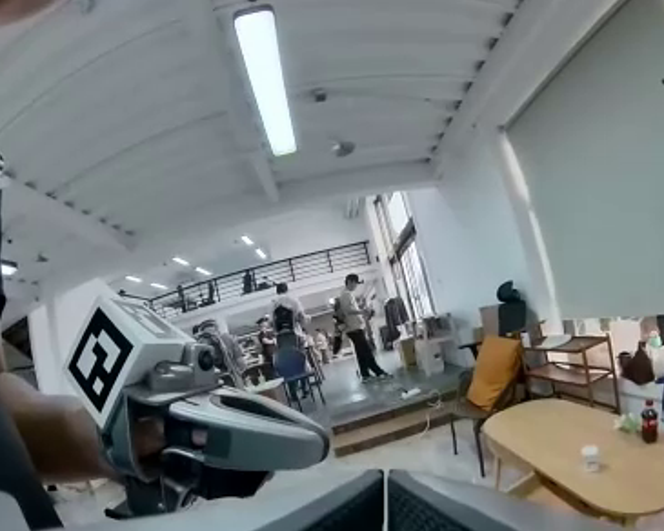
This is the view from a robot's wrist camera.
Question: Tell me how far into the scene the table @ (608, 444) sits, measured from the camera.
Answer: ~0.52 m

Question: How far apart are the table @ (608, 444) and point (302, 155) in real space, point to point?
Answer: ~3.16 m

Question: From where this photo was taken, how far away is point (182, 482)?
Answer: ~0.16 m

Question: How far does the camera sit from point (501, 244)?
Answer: ~2.30 m

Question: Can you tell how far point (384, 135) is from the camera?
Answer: ~2.81 m

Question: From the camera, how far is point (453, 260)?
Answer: ~3.32 m

